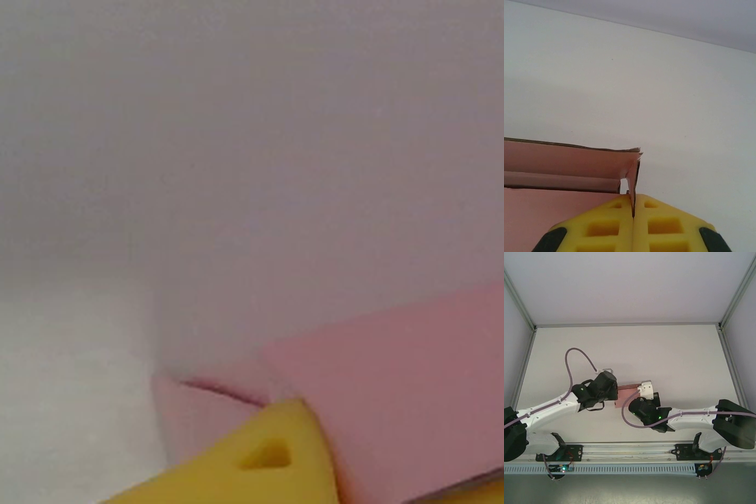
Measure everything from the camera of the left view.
Q: Depth to the spot at 419,276, please.
(A) 39.9 cm
(B) 21.1 cm
A: B
Q: does the table near 314,42 sit further than 44 cm away from the lens
(A) No
(B) Yes
A: A
Q: i need the depth for the spot at 327,110
(A) 11.0 cm
(B) 20.5 cm
(C) 5.9 cm
A: B
